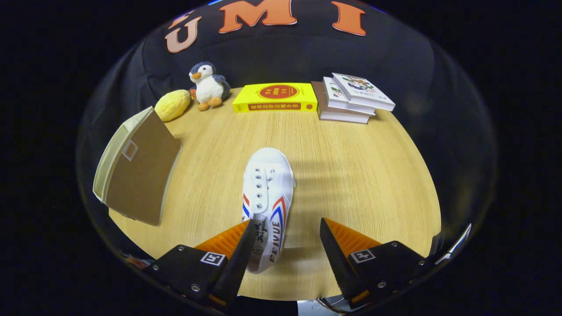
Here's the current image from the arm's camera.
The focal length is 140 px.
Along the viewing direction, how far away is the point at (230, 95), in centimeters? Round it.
49 centimeters
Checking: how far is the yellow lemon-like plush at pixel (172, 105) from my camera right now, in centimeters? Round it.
38 centimeters
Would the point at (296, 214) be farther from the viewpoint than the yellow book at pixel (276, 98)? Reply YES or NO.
NO
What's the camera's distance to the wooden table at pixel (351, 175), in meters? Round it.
0.27 meters
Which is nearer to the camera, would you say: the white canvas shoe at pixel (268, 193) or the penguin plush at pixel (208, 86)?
The white canvas shoe
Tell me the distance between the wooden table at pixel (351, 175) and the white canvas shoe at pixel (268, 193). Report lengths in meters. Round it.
0.18 meters
